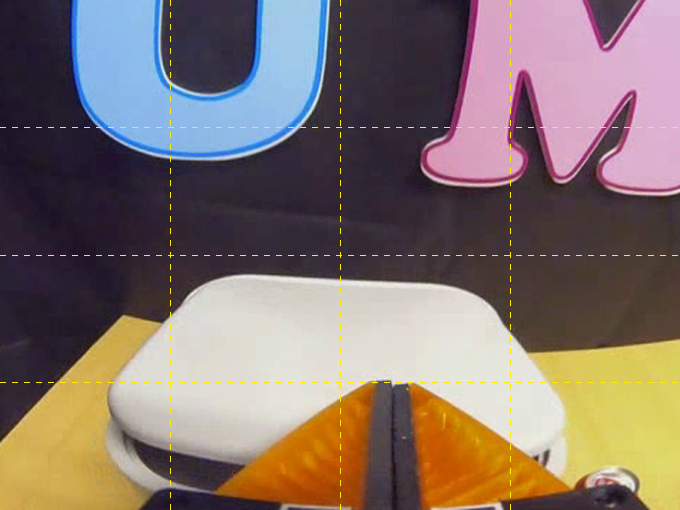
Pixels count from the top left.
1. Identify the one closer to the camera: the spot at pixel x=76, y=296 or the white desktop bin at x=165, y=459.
The white desktop bin at x=165, y=459
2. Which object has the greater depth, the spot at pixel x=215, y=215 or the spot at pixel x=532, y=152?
The spot at pixel x=215, y=215
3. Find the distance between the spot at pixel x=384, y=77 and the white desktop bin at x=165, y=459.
397 millimeters
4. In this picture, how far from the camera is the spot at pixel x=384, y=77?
408 millimeters
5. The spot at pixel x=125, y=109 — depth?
427 millimeters
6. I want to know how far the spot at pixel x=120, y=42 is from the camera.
380 millimeters
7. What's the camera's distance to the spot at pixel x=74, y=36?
373 millimeters
